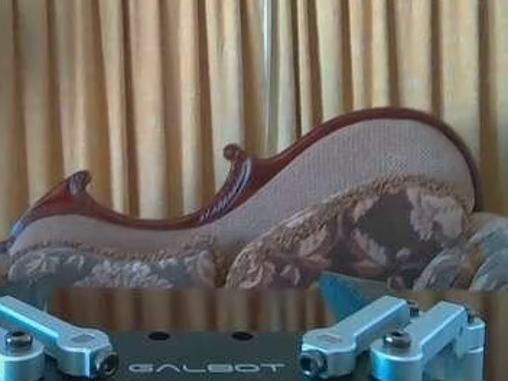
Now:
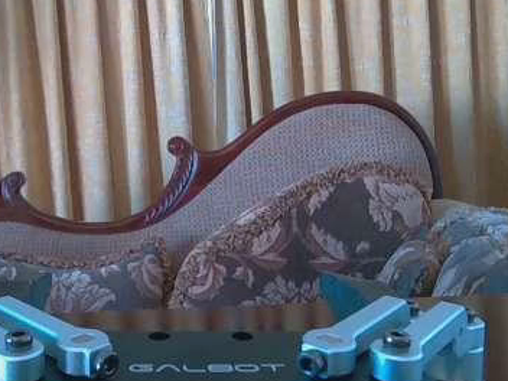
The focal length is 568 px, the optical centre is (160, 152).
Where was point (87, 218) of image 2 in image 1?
[143, 215]
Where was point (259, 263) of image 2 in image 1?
[305, 263]
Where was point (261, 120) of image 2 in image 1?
[311, 132]
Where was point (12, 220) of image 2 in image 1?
[78, 213]
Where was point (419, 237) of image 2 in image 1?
[456, 246]
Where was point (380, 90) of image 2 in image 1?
[427, 106]
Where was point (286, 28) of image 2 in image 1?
[338, 43]
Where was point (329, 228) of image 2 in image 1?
[372, 235]
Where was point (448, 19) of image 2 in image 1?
[498, 39]
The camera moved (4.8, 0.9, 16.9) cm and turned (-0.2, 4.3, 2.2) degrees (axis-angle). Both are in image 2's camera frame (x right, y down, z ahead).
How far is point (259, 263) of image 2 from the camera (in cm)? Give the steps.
Match in image 1: (305, 263)
Lens distortion: small
With the camera's turn undone = (305, 263) rotated by (0.2, -4.3, -2.2) degrees = (264, 254)
Shift in y = 254 - 263 = -9 px, too small to triangulate
Depth by eye ~ 153.1 cm
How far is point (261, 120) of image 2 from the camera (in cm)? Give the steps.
Match in image 1: (311, 132)
Lens distortion: small
With the camera's turn undone = (311, 132) rotated by (0.2, -4.3, -2.2) degrees = (265, 125)
Shift in y = 125 - 120 = 5 px, too small to triangulate
Depth by eye ~ 184.1 cm
